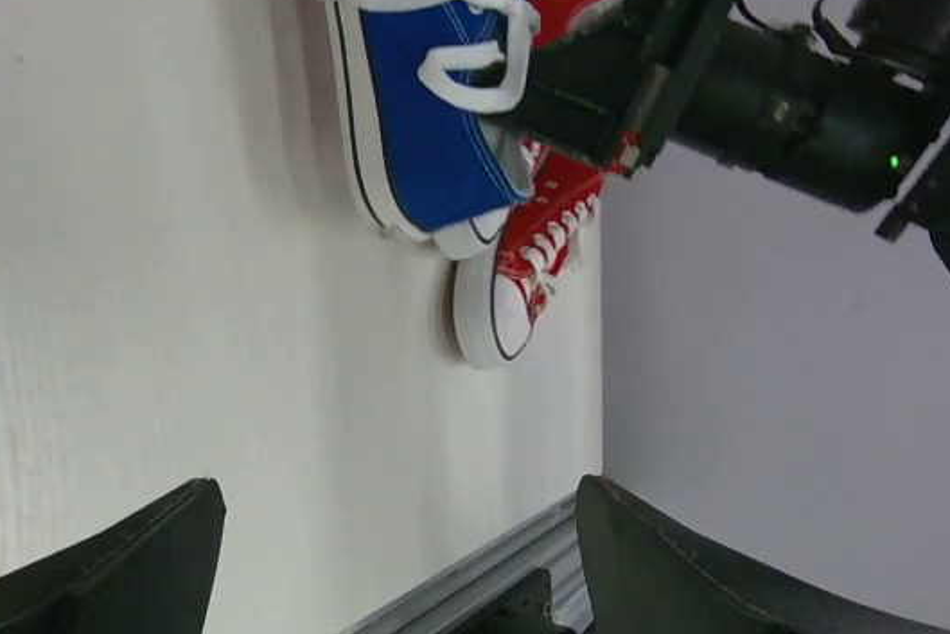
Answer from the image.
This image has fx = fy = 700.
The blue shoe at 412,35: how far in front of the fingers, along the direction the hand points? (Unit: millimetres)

244mm.

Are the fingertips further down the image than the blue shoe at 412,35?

Yes.

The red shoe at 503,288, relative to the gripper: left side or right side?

Right.

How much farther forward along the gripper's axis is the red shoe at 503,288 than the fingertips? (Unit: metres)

0.287m.

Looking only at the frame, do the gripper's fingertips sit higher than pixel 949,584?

Yes.

